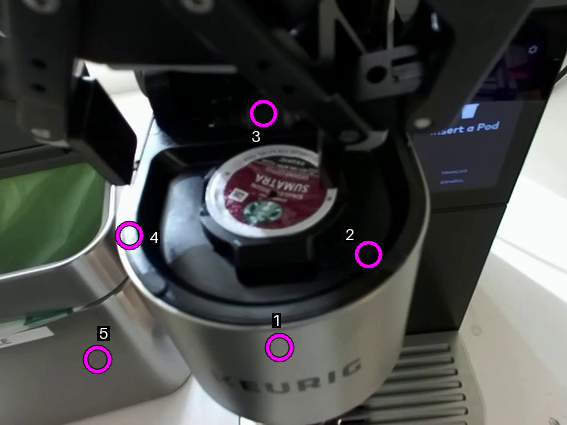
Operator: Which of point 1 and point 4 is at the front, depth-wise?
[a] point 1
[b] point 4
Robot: a
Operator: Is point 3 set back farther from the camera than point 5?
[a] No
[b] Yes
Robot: a
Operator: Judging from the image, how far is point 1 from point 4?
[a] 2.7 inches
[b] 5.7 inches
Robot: a
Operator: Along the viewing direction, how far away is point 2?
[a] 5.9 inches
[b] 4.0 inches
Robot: a
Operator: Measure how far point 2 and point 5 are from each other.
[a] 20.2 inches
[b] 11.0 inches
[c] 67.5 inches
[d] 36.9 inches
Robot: b
